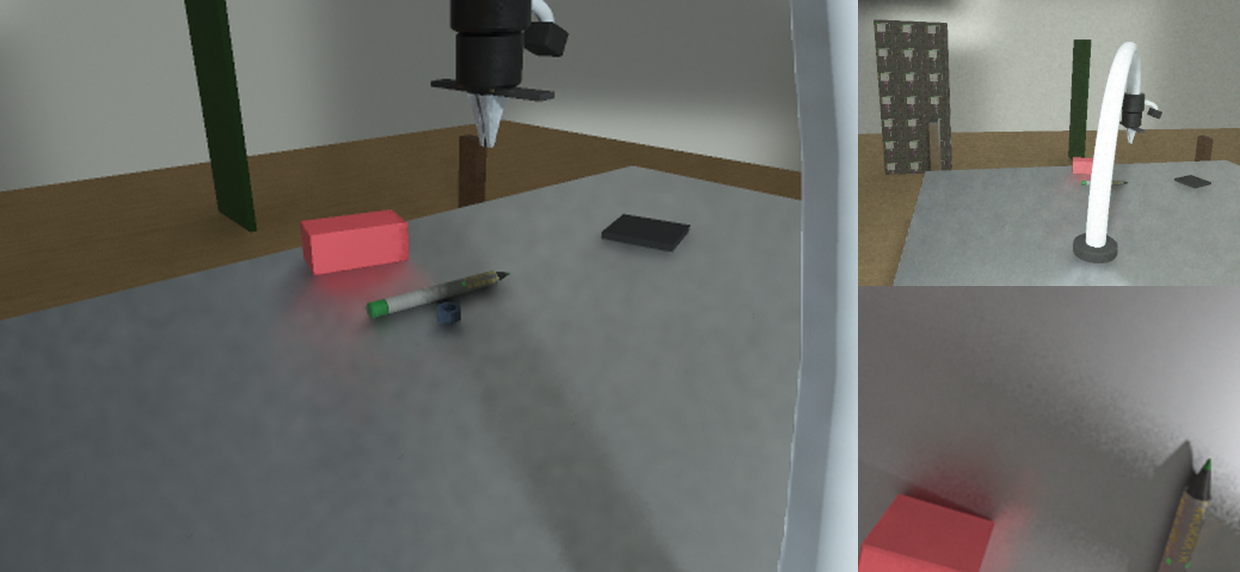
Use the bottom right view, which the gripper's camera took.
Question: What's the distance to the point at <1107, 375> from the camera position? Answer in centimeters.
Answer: 20.0cm.

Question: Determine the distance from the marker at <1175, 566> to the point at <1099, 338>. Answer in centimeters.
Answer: 11.8cm.

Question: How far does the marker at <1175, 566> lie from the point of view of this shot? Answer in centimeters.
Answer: 22.2cm.

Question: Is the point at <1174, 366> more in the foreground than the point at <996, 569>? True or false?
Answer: True.

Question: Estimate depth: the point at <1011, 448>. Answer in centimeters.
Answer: 21.8cm.

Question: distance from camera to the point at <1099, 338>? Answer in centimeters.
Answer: 19.4cm.

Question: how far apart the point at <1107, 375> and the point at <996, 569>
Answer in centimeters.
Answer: 12.2cm.

